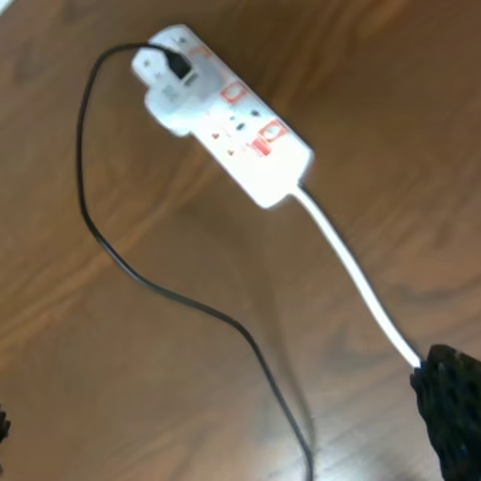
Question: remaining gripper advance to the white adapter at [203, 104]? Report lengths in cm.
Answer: 32.9

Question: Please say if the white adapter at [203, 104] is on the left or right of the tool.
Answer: right

